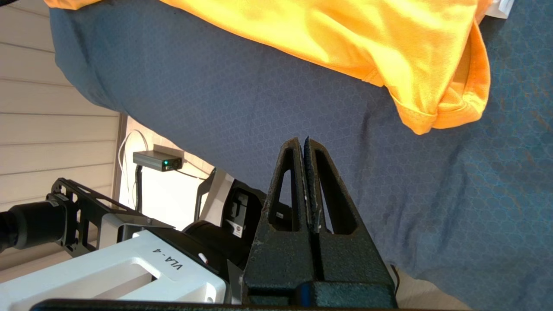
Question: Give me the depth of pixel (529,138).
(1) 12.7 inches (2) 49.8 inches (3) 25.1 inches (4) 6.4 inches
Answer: (4)

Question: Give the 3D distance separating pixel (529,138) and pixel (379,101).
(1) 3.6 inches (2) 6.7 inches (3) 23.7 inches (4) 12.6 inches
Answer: (1)

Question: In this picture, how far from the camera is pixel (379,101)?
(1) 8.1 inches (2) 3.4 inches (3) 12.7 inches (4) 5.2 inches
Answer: (1)

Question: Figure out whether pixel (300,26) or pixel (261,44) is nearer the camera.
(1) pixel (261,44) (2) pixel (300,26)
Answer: (2)

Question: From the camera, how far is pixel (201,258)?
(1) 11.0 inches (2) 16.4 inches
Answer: (2)

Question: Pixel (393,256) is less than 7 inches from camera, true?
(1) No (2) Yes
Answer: (1)

